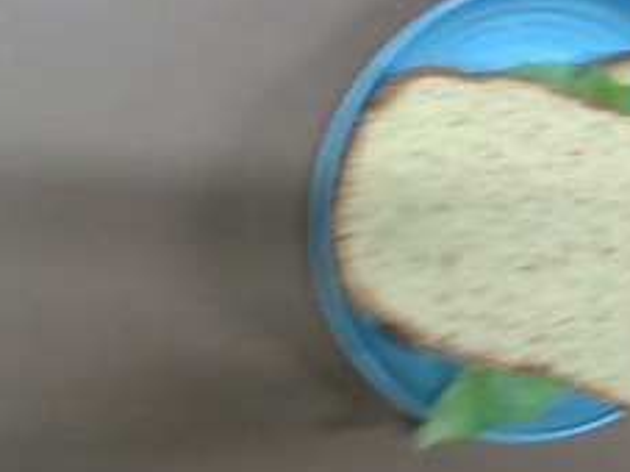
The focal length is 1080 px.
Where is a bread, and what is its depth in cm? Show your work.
Location: (520, 226)
Opposite edges: (478, 362), (556, 90)
Size in the image = √((556 − 478)² + (362 − 90)²) = 283 px
Physical size ≈ 11.0 cm
Distance = focal length × physical size ÷ size in the image = 1080 × 11.0 ÷ 283 = 42.0 cm
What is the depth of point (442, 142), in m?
0.416
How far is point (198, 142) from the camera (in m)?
0.435
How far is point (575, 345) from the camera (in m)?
0.413
